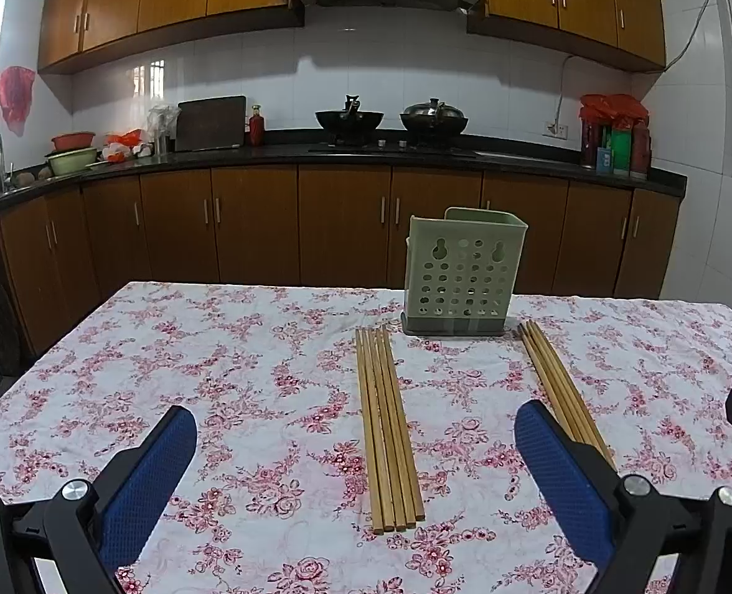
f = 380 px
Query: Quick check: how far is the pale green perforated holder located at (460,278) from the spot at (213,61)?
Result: 2.07m
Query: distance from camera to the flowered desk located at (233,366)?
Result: 0.38m
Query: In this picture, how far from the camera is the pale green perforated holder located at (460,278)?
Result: 0.42m
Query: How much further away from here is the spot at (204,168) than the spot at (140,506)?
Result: 1.37m
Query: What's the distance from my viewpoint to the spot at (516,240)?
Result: 0.40m
